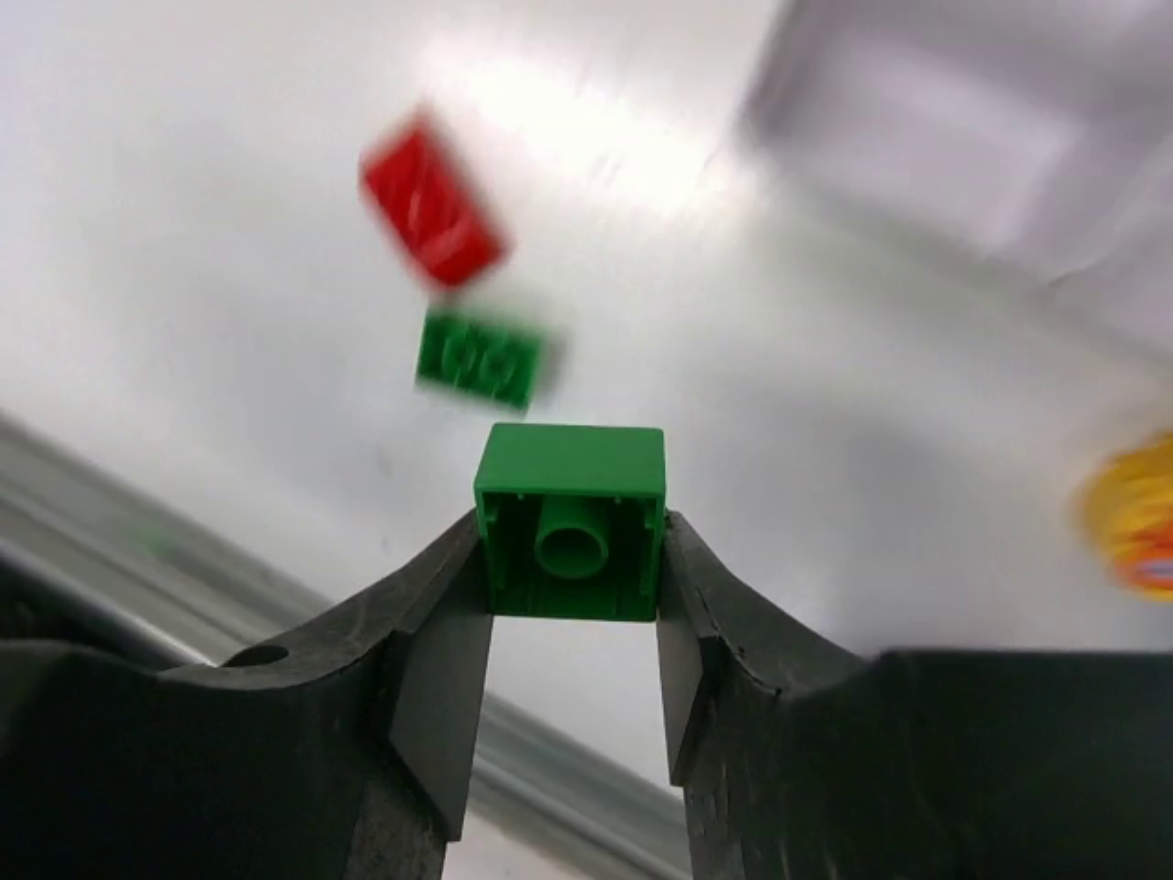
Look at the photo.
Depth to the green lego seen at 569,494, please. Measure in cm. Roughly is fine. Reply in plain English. The depth of the green lego seen at 569,494 is 12 cm.
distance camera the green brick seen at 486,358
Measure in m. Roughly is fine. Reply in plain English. The depth of the green brick seen at 486,358 is 0.27 m.
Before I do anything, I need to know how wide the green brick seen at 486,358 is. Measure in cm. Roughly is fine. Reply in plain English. The green brick seen at 486,358 is approximately 3 cm in width.
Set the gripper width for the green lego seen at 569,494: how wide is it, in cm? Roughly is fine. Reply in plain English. To grasp the green lego seen at 569,494, the gripper must open about 3 cm.
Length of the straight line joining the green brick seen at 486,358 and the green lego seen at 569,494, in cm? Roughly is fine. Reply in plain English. The distance of the green brick seen at 486,358 from the green lego seen at 569,494 is about 16 cm.
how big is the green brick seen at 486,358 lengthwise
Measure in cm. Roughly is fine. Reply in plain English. Taking its longest dimension, the green brick seen at 486,358 measures about 5 cm.
